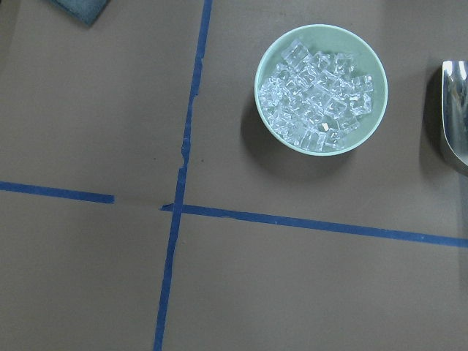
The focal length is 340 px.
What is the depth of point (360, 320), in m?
0.38
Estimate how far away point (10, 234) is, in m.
0.38
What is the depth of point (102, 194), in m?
0.38
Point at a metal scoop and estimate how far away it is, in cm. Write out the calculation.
Position in the image: (458, 117)
Edge pixels: (453, 61), (453, 167)
Size in pixels = 167 − 61 = 106 px
Actual size ≈ 12.6 cm
Distance = focal length × actual size / size in pixels = 340 × 12.6 / 106 = 40.4 cm
